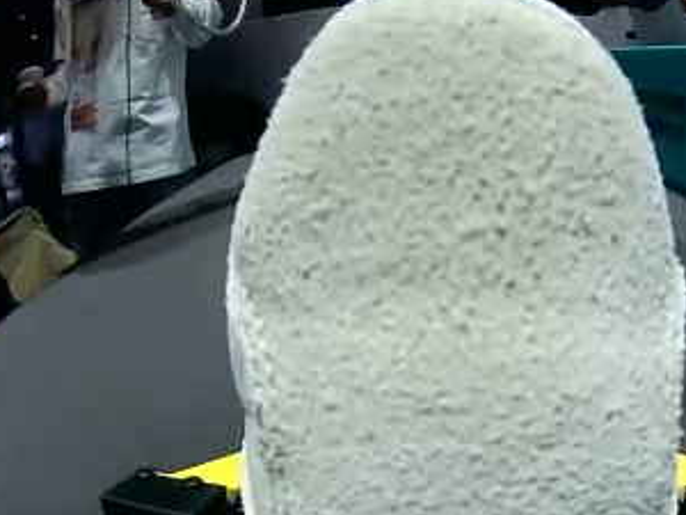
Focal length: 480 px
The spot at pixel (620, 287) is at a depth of 2.1 inches.
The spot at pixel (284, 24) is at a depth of 95.4 inches.
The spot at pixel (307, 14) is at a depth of 94.3 inches.
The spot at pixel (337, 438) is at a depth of 2.3 inches.
